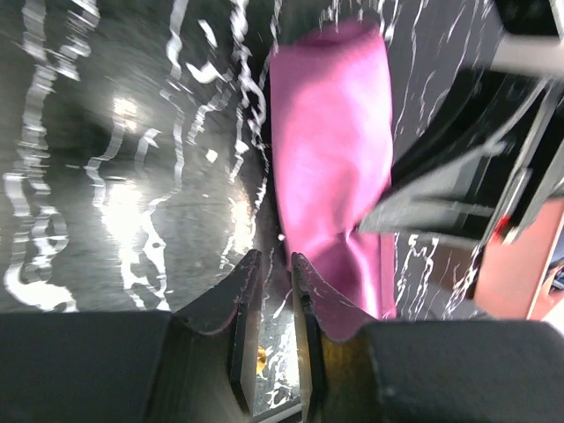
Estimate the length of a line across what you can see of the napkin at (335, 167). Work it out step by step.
True size ≈ 6.9 cm
Opposite edges: (273, 169), (391, 167)
Size in pixels = √((391 - 273)² + (169 - 167)²) = 118 px
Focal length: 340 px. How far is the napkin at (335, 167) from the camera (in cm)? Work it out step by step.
Distance = focal length · true size / size in pixels = 340 · 6.9 / 118 = 19.9 cm
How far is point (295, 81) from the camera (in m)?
0.181
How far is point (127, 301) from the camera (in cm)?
21.7
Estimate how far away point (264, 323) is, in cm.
29.8
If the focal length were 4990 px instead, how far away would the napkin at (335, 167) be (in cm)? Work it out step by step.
Distance = focal length · true size / size in pixels = 4990 · 6.9 / 118 = 291.8 cm
